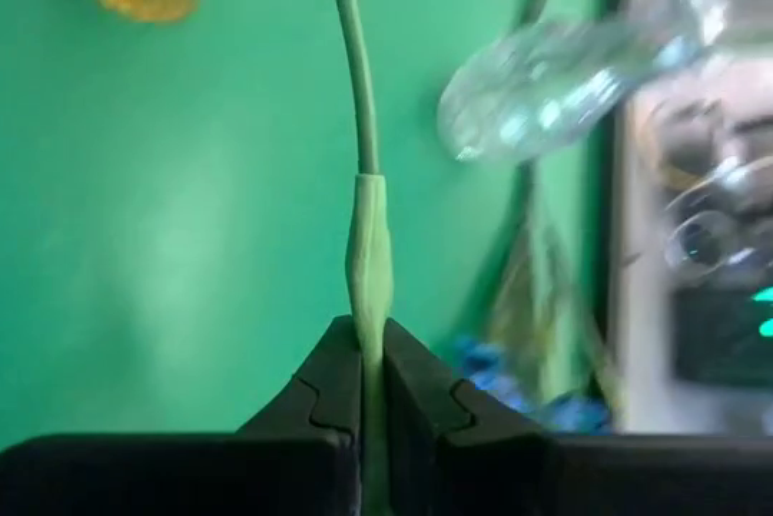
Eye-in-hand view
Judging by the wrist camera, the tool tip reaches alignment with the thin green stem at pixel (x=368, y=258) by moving up.
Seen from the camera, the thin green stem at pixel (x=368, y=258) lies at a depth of four inches.
